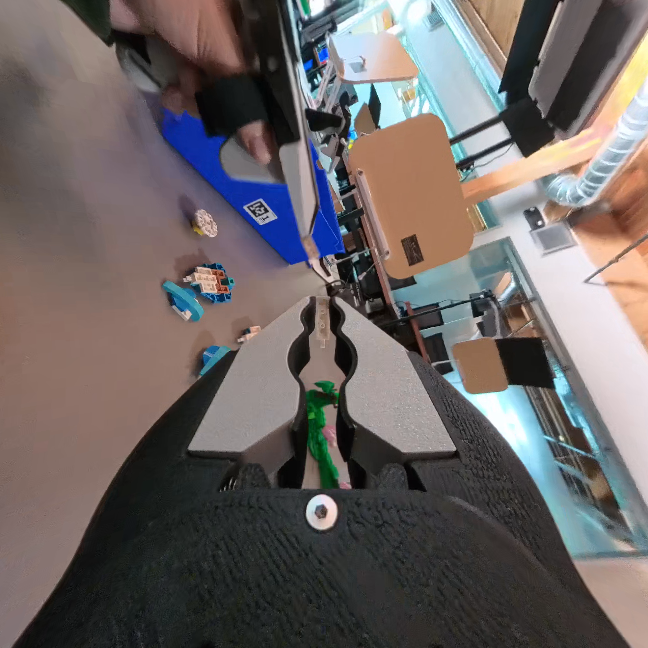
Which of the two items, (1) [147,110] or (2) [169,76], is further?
(1) [147,110]

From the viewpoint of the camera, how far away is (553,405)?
3.56 metres

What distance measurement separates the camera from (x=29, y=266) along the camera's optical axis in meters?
0.14

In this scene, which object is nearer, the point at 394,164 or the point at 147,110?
the point at 147,110

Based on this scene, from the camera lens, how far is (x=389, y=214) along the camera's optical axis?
656 millimetres

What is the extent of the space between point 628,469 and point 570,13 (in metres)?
4.14

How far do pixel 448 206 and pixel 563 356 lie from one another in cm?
382.9

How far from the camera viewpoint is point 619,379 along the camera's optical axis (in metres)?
3.01

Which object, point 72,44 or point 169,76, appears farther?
point 72,44

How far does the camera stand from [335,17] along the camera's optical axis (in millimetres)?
1293

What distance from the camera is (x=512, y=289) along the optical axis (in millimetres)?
4055

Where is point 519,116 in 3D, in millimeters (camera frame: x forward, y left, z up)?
(746, -536, 568)

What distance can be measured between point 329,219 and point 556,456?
4.35 meters

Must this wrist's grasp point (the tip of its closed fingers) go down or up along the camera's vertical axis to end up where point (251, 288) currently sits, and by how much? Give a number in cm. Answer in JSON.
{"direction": "up", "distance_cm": 3.2}

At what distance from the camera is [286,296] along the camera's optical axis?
44.3 cm

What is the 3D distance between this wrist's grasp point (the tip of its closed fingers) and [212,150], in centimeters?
24.8

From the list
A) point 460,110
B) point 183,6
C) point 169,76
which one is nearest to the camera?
point 183,6

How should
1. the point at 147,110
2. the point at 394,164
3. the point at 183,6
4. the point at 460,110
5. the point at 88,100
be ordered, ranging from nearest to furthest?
the point at 183,6 → the point at 88,100 → the point at 147,110 → the point at 394,164 → the point at 460,110

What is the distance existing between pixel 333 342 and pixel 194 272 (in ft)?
1.31

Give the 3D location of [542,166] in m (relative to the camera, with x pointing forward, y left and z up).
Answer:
(2.561, -2.055, 1.483)

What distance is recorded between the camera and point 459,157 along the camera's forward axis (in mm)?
4347

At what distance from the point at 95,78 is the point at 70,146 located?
0.09 m

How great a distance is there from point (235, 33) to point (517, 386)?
435.8cm

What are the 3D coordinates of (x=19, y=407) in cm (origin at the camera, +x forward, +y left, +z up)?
(12.4, 13.9, -3.8)

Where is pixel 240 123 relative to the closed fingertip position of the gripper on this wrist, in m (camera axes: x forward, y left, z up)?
(0.005, 0.048, 0.104)

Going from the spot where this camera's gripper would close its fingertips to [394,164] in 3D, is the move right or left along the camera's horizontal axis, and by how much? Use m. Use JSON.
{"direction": "right", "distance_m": 0.165}

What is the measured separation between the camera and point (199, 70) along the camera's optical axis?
16.3 centimetres
